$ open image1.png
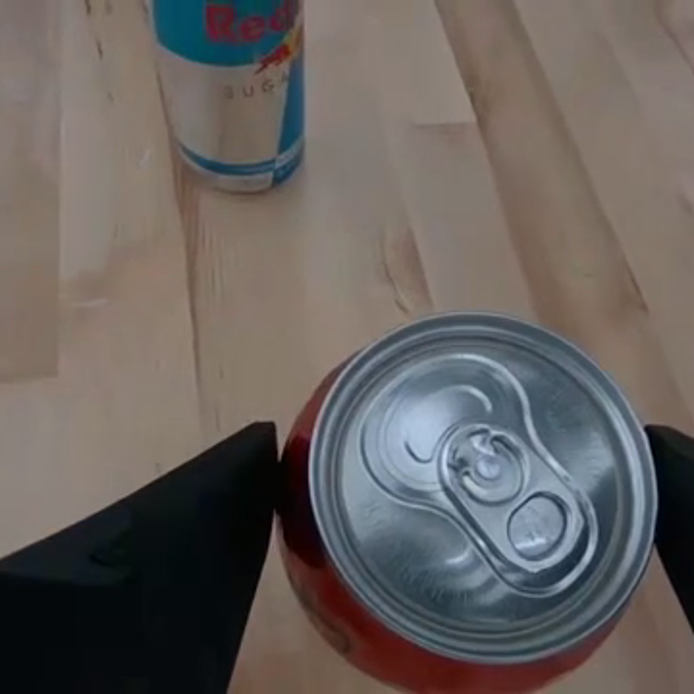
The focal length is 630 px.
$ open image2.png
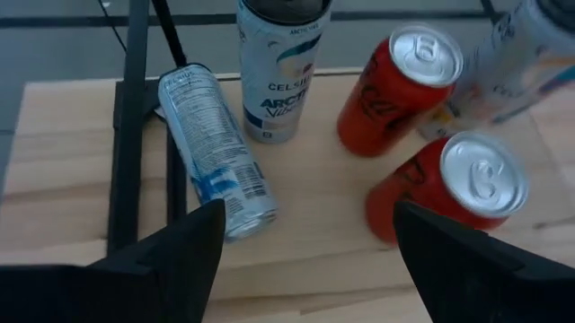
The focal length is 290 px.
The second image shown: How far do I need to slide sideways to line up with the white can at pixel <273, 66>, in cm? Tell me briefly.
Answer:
About 2.0 centimeters to the left, I think.
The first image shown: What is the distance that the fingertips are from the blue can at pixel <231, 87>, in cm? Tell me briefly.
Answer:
Looks like 16.4 centimeters.
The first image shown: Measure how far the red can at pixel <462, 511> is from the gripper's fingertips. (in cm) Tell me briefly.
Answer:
It's 2.1 centimeters.
